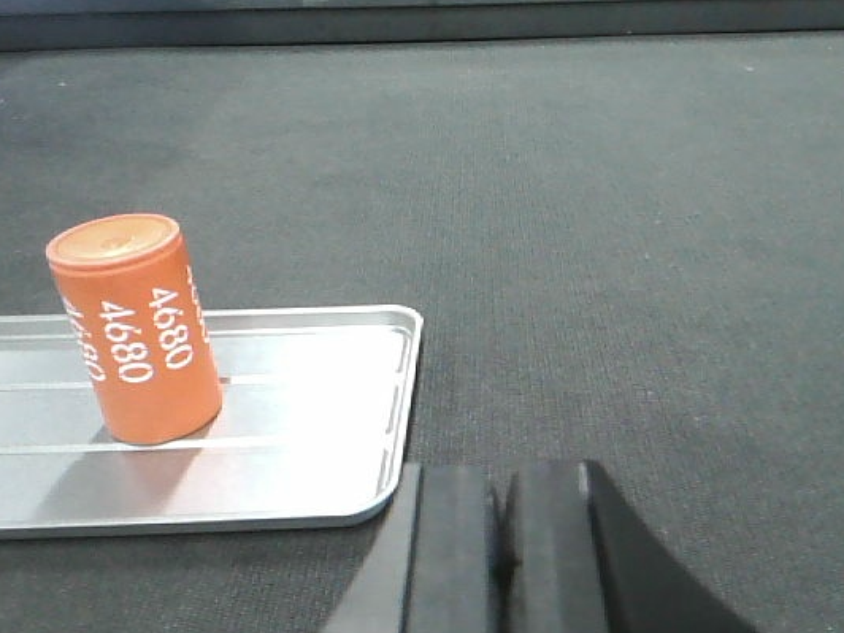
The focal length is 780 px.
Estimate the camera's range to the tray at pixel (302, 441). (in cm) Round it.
31

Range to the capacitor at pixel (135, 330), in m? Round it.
0.29

